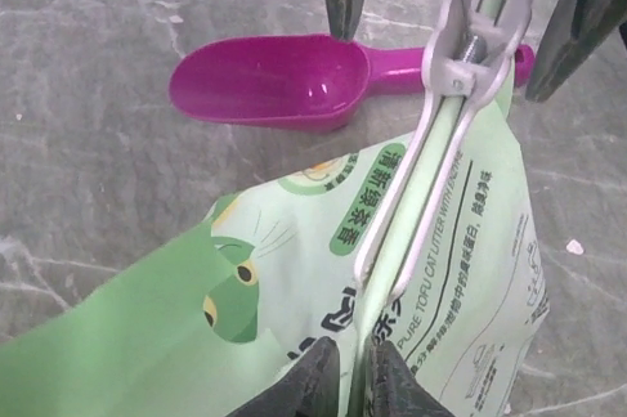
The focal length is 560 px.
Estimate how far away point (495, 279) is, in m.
0.211
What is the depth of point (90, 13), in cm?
42.6
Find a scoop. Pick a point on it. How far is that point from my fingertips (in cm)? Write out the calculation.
Where the fingertips would meet: at (356, 353), depth ≈ 14.9 cm
Scoop: at (273, 81), depth ≈ 35.1 cm
Ahead = object depth - fingertip depth = 35.1 - 14.9 = 20.2 cm
Right of the fingertips ≈ -6.1 cm
Down from the fingertips ≈ -14.8 cm
Distance = √(ahead² + right² + down²) = √(20.2² + (-6.1)² + (-14.8)²) = 25.8 cm
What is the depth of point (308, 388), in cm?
10.7
